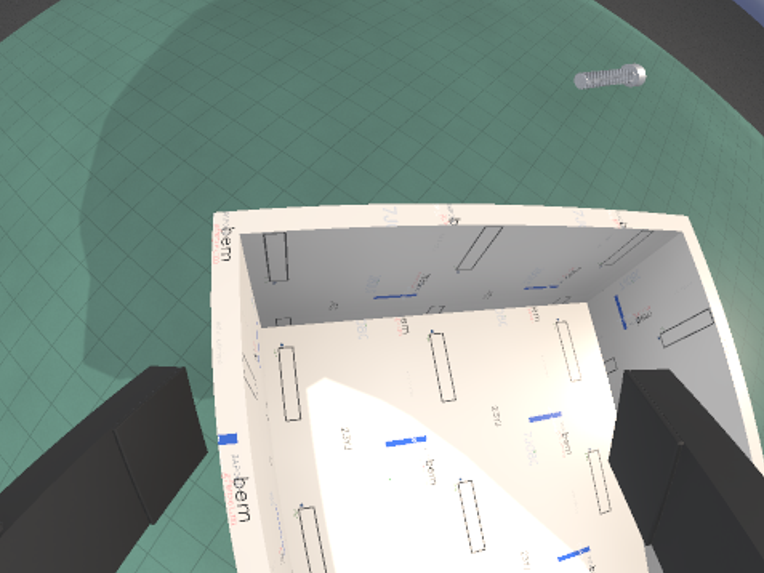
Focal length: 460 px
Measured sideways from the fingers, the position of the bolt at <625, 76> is 11.7cm right.
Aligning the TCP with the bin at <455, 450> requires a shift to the right.
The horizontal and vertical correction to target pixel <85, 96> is 15.7cm left and 10.2cm up.
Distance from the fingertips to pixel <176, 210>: 11.8cm.
